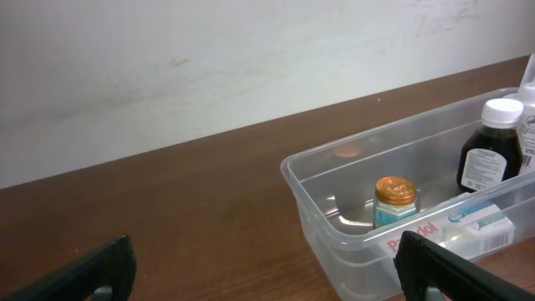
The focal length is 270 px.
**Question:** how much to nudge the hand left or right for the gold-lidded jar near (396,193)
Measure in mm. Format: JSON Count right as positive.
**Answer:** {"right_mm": 133}

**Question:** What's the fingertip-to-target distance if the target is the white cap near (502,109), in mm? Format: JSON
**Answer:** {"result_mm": 299}

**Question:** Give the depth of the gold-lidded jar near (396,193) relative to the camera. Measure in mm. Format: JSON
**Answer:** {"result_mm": 279}

